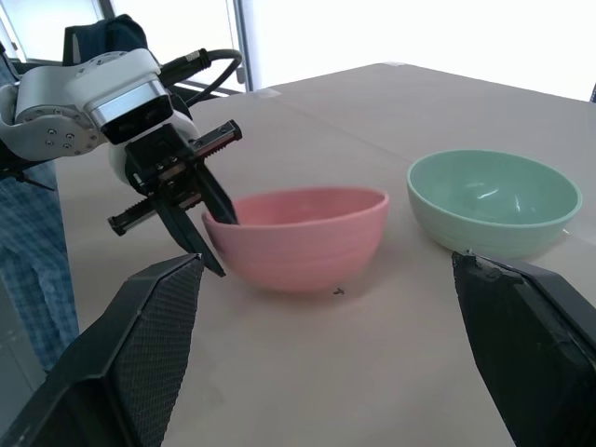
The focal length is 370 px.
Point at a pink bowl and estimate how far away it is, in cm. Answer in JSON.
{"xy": [301, 241], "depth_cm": 22.4}
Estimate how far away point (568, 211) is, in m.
0.296
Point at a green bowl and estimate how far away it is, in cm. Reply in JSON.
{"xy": [499, 204], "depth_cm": 34.6}
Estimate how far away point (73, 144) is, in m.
0.274
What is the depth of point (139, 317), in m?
0.066
